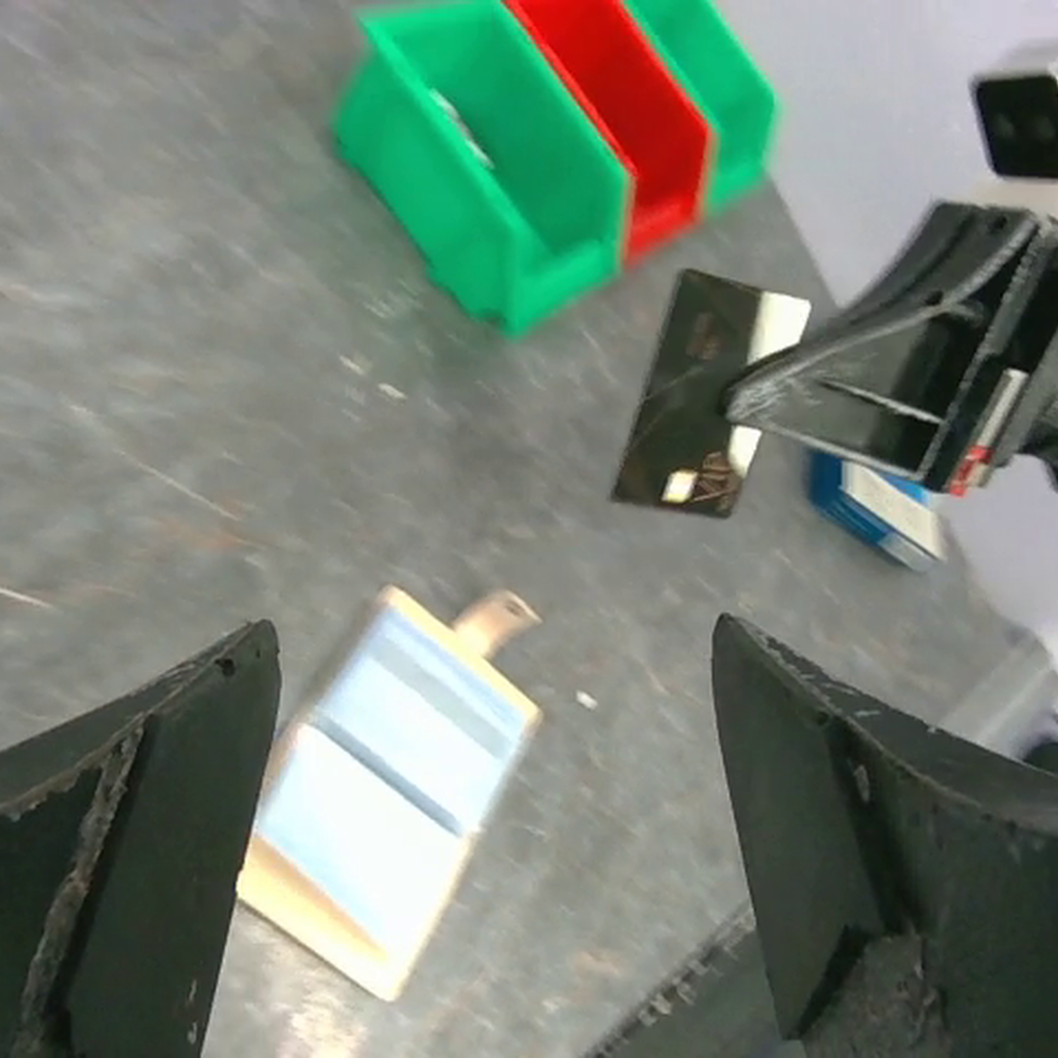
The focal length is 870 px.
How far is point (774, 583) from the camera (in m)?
0.610
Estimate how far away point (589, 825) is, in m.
0.459
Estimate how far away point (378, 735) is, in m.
0.403
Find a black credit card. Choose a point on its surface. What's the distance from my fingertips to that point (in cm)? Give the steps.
Where the fingertips would meet: at (492, 645), depth ≈ 14.9 cm
Black credit card: at (684, 463), depth ≈ 32.0 cm
Forward = object depth - fingertip depth = 32.0 - 14.9 = 17.1 cm
Right of the fingertips ≈ 6.8 cm
Down from the fingertips ≈ -4.5 cm
Straight-line distance = √(forward² + right² + down²) = √(17.1² + 6.8² + (-4.5)²) = 18.9 cm
